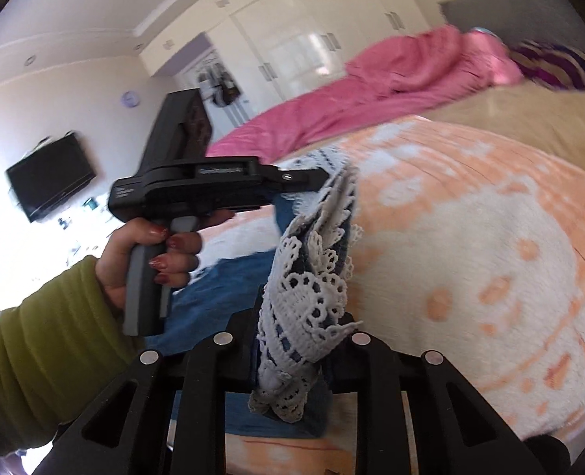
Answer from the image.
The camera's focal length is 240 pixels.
Prompt: camera to point (386, 89) distance pls
Response: 0.655 meters.

Prompt: I need the depth offset of point (337, 124) relative to point (183, 174), please.
Response: 0.635 meters.

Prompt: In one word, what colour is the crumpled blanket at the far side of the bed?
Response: Pink

Prompt: The spot at (218, 291) vs the wardrobe at (309, 36), which is nearer the lens?
Response: The spot at (218, 291).

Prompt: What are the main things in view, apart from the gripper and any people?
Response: Bed, blanket, patterned cloth, wardrobe

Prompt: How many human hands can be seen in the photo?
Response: There is one human hand.

Prompt: Out of point (480, 241) and point (382, 238), which is closer in?
Response: Point (480, 241).

